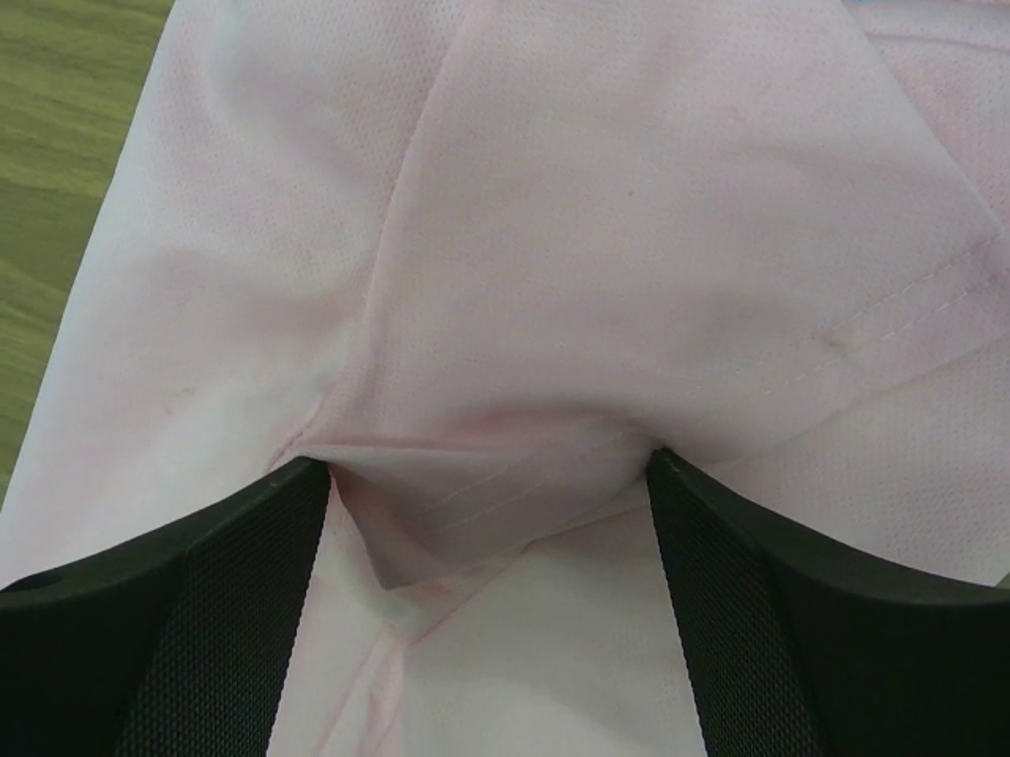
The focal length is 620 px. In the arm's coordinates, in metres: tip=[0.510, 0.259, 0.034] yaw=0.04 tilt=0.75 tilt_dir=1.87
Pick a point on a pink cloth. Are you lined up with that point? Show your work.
Pink cloth: at (632, 205)
Where the gripper would land, going straight down: (486, 460)
Gap right in the image ≈ 0.033 m
Gap up in the image ≈ 0.060 m
Image right, in the arm's axes = (cos(yaw), sin(yaw)) = (cos(0.04), sin(0.04)) = (0.999, 0.040)
Image up, in the arm's axes = (-sin(yaw), cos(yaw)) = (-0.040, 0.999)
Move = gap right × image right + gap up × image up = 0.033 × (0.999, 0.040) + 0.060 × (-0.040, 0.999) = (0.031, 0.061) m
Goal = tip + move = (0.510, 0.259) + (0.031, 0.061) = (0.541, 0.320) m
Length of the move = √(0.031² + 0.061²) = 0.068 m
Lined up (within 0.02 m)? 0.068 ≥ 0.02, so no
